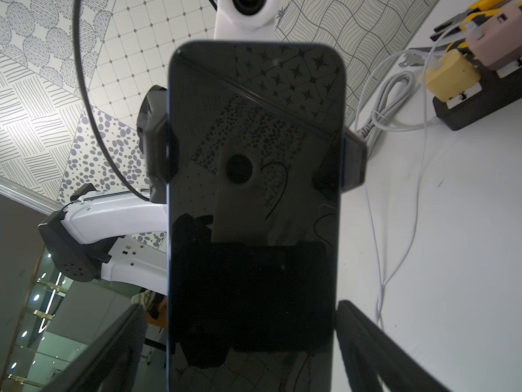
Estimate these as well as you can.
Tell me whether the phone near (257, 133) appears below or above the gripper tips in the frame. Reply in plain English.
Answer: In the frame, the phone near (257, 133) is above the gripper tips.
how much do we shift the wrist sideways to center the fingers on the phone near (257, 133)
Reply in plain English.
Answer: About 0.7 centimetres right.
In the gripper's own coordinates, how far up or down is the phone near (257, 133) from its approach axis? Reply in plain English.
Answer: The up/down move of the end effector in its own frame that lines it up with the phone near (257, 133) is 6.6 centimetres up.
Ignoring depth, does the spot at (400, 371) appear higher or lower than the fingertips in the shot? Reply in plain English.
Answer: The spot at (400, 371) is lower in the shot.
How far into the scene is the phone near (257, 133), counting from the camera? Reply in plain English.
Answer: The camera is 8.8 centimetres from the phone near (257, 133).
